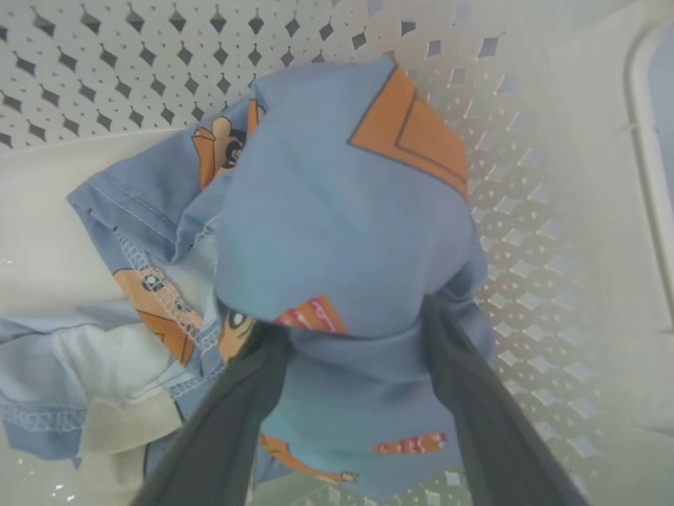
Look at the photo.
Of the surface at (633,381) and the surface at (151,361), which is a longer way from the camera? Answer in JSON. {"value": "surface at (151,361)"}
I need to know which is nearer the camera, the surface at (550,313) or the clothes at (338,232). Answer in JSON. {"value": "clothes at (338,232)"}
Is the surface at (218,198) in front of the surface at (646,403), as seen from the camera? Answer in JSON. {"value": false}
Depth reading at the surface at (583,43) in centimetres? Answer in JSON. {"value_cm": 8.6}
